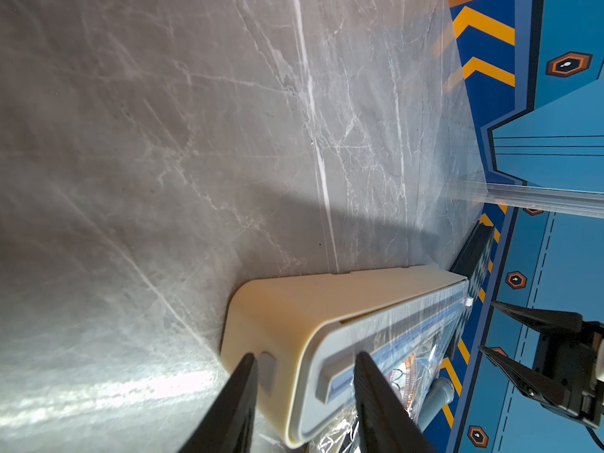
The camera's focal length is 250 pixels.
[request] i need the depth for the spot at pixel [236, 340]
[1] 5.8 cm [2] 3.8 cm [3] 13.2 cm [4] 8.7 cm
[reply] [3] 13.2 cm
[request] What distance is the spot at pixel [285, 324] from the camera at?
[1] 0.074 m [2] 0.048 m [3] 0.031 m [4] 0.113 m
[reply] [4] 0.113 m
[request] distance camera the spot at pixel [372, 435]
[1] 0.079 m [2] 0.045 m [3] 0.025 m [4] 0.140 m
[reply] [1] 0.079 m
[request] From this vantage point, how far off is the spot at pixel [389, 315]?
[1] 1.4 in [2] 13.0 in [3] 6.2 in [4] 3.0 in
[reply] [3] 6.2 in
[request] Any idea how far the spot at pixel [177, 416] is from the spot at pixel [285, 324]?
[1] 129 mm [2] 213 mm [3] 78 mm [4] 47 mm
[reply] [3] 78 mm
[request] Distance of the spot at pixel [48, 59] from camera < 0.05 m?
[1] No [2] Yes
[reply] [1] No
